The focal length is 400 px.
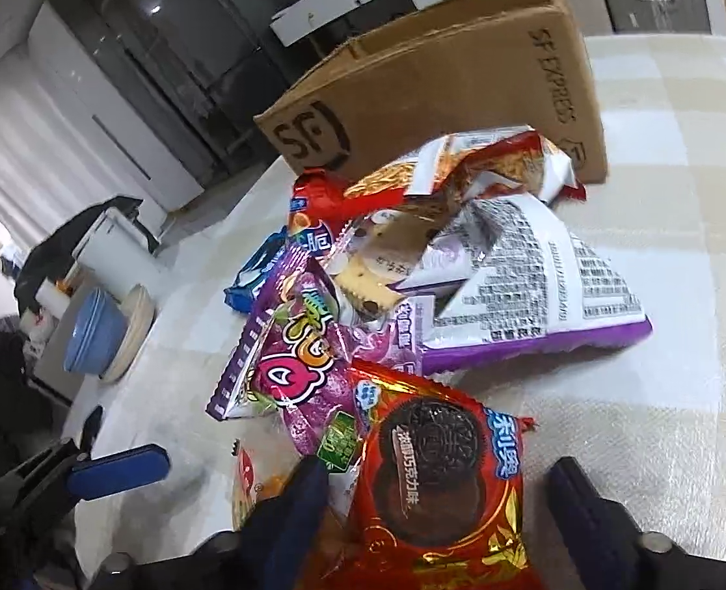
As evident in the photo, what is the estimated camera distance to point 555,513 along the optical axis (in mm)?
89

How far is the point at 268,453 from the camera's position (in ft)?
0.61

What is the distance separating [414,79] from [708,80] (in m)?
0.25

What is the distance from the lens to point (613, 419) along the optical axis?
0.11 meters

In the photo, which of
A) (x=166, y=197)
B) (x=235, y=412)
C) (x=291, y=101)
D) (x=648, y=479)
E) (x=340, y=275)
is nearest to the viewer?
(x=648, y=479)

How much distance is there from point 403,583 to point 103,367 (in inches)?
29.01

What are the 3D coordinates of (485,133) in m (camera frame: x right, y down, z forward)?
(0.045, -0.066, 0.145)

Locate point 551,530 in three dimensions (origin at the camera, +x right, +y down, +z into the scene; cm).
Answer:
(5.5, 7.0, 9.5)

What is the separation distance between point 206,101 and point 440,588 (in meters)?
2.46

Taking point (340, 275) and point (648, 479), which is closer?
point (648, 479)

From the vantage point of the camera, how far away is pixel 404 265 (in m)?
0.18

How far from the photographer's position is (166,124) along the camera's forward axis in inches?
90.20

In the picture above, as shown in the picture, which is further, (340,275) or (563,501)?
(340,275)

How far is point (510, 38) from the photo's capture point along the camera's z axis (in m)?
0.14

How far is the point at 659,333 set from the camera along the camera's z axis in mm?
114

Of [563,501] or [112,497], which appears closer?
[563,501]

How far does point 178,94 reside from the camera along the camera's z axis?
2023mm

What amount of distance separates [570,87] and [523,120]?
32mm

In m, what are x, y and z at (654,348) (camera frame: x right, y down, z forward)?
(0.101, 0.015, 0.112)

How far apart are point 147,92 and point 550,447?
9.315 ft

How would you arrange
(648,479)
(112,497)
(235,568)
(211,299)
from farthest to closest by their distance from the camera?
(211,299) > (112,497) > (648,479) > (235,568)

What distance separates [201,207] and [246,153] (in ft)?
2.42

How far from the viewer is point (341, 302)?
16.9 centimetres
